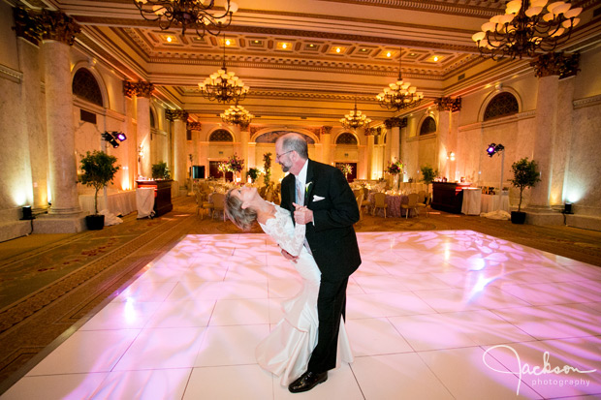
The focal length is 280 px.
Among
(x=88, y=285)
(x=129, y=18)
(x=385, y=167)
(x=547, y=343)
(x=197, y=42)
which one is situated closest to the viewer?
(x=547, y=343)

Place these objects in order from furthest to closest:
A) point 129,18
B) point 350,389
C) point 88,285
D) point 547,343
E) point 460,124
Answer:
point 460,124, point 129,18, point 88,285, point 547,343, point 350,389

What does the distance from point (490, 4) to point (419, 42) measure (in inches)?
72.3

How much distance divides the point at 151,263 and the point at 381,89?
11320 millimetres

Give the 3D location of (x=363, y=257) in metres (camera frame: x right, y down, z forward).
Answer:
(1.09, 0.98, 4.84)

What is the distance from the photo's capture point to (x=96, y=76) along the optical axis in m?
9.01

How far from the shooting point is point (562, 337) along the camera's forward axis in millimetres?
2447

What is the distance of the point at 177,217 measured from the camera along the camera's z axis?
923 centimetres

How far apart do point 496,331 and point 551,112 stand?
28.3 ft

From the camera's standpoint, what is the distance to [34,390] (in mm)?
1808

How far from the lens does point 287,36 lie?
748 centimetres

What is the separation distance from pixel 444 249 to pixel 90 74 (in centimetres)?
1106

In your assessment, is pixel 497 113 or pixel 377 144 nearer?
pixel 497 113

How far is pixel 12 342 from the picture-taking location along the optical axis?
7.82 feet

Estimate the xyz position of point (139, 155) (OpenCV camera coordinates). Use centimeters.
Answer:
(-612, -169, 1073)

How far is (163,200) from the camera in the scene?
387 inches

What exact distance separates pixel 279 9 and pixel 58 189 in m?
6.82

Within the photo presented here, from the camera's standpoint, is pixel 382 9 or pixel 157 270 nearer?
pixel 157 270

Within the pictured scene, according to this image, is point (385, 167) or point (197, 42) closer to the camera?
point (197, 42)

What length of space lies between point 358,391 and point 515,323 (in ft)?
6.16

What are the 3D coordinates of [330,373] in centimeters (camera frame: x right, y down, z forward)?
(21, 122, 198)

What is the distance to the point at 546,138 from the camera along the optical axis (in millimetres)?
8219

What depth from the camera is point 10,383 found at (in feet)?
6.19
